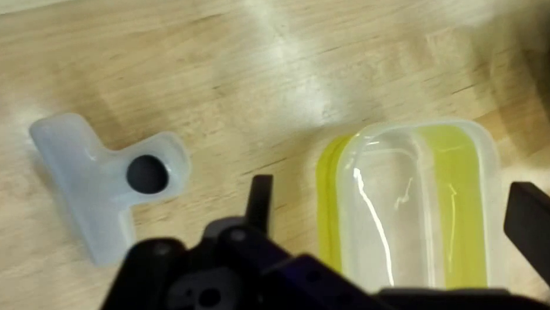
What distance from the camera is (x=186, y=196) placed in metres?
0.28

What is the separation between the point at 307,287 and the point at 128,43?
0.736 feet

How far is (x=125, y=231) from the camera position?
10.17 inches

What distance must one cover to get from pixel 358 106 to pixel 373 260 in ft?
0.39

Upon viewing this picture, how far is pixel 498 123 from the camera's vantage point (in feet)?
1.17

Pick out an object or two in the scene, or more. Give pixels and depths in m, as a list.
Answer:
- wide white clip (80, 179): 0.241 m
- light wooden counter (291, 56): 0.299 m

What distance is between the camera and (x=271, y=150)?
0.30m

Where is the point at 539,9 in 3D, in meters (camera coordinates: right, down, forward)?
(0.236, -0.130, 0.363)

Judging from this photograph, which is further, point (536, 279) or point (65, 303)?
point (536, 279)

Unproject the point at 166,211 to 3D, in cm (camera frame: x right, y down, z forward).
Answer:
(-6.8, 3.5, 27.9)

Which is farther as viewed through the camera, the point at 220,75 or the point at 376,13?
the point at 376,13

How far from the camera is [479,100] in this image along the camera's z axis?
0.35 metres

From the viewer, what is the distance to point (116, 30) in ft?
0.87

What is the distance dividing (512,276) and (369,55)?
23.8 cm

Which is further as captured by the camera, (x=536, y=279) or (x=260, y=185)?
(x=536, y=279)

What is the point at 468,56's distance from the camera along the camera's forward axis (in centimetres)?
34.3

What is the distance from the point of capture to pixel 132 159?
9.14 inches

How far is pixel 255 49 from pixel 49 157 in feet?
0.45
